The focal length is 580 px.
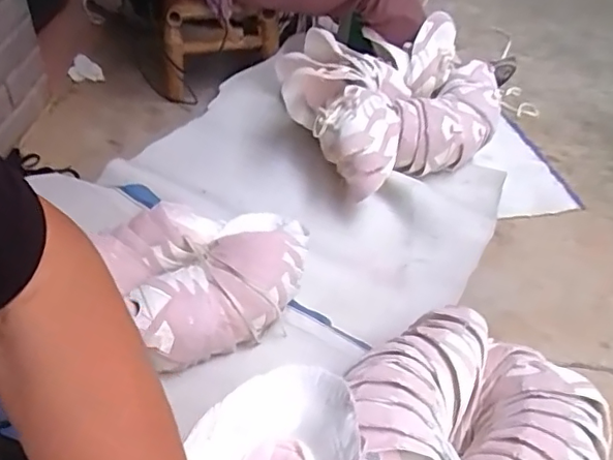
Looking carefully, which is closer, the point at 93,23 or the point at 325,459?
the point at 325,459

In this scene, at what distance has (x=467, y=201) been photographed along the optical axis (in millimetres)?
1257

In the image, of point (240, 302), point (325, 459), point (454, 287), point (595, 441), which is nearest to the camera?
point (325, 459)

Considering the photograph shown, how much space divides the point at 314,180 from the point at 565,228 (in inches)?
21.24

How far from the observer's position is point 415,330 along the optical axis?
83.1cm

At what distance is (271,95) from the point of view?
148.4cm

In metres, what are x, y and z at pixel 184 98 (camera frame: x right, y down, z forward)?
(-0.311, -0.320, 1.489)

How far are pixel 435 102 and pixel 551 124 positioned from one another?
19.99 inches

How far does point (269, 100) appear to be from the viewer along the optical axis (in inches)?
58.37

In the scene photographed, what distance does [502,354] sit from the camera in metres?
0.840

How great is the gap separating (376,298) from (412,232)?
204 millimetres

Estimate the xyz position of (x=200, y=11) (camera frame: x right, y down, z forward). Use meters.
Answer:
(-0.247, -0.484, 1.376)

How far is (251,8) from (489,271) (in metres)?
0.770

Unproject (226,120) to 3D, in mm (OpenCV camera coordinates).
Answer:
(-202, -263, 1473)

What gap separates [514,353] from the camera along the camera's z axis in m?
0.829

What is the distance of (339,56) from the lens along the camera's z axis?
4.292 feet

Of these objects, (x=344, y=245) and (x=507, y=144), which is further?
(x=507, y=144)

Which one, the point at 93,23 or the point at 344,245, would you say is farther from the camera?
the point at 93,23

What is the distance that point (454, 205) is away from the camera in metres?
1.243

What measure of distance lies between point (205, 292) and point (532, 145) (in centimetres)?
99.0

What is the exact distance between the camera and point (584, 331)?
3.372ft

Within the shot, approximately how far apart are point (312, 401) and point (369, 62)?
1006 mm

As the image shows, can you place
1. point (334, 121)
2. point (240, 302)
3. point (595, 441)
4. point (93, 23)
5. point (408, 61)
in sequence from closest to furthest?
point (595, 441), point (240, 302), point (334, 121), point (408, 61), point (93, 23)
